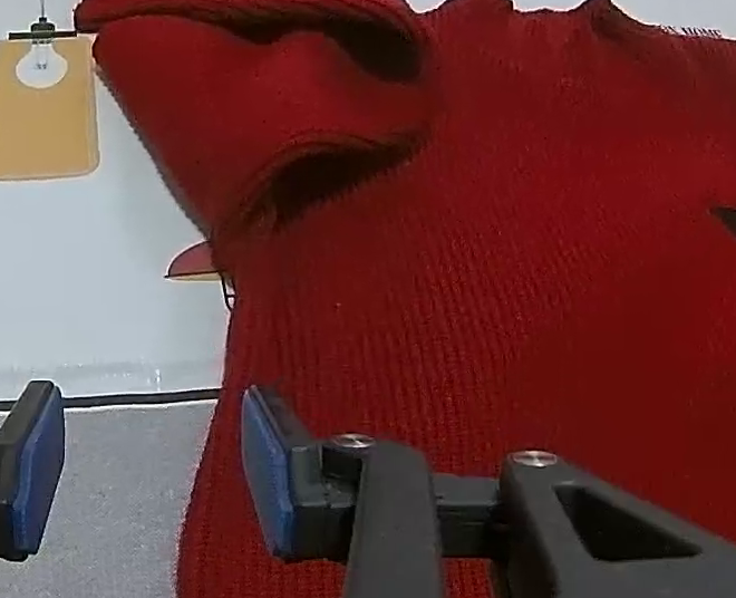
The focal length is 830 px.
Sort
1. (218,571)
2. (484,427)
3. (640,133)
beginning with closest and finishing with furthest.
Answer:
1. (218,571)
2. (484,427)
3. (640,133)

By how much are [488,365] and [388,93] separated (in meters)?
0.154

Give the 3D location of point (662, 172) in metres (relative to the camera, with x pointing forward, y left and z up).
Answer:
(0.476, -0.180, 0.070)

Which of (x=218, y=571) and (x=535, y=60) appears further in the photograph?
(x=535, y=60)

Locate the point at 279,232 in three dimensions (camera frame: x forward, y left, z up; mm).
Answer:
(385, 41, 31)

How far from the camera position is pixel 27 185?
38.2 cm

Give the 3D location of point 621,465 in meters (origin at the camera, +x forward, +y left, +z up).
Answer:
(0.359, -0.117, -0.075)

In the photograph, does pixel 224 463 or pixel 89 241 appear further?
pixel 89 241

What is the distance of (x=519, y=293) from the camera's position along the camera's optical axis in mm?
396

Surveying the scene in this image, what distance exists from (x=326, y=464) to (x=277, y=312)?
0.833 feet

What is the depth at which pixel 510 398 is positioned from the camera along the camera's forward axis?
14.32 inches

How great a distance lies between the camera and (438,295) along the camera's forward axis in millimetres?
386

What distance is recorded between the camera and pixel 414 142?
16.99 inches

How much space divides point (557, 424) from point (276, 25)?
254 mm

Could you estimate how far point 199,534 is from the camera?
0.304 meters

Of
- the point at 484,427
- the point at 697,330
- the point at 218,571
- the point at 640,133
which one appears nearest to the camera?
the point at 218,571

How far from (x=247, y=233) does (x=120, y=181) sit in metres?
0.080

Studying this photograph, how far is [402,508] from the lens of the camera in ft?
0.304

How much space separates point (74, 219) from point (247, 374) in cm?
11.9

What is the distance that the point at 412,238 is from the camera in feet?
1.321

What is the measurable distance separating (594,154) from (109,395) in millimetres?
303

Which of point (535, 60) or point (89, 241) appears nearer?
point (89, 241)

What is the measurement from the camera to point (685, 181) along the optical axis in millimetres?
476
